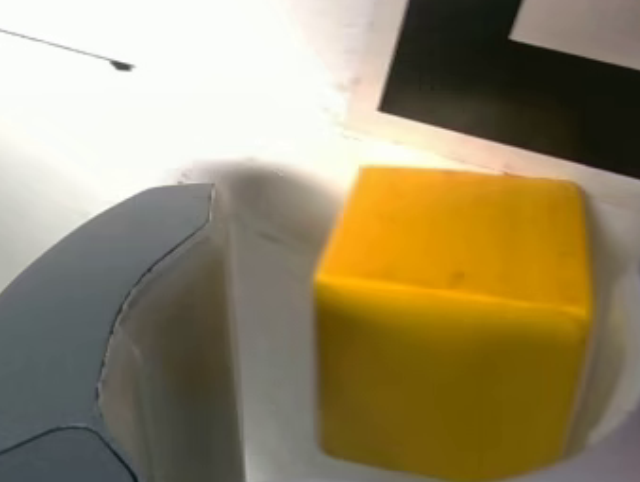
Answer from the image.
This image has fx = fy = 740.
> Tell me whether pixel 338,157 is closer to the camera than pixel 408,361.
No
> distance camera pixel 386,284
Reply in plain English.
The depth of pixel 386,284 is 0.112 m.
> Please identify which of pixel 153,103 and pixel 461,310 is nearest the camera. Reply in plain English.
Comparing how far pixel 153,103 and pixel 461,310 are from the camera, the nearer is pixel 461,310.
> Tell me the distance between the camera and pixel 574,82. Reply in plain English.
Looking through the camera, pixel 574,82 is about 0.131 m away.
> i need the depth for pixel 106,10
Reply in plain English.
Pixel 106,10 is at a depth of 0.142 m.
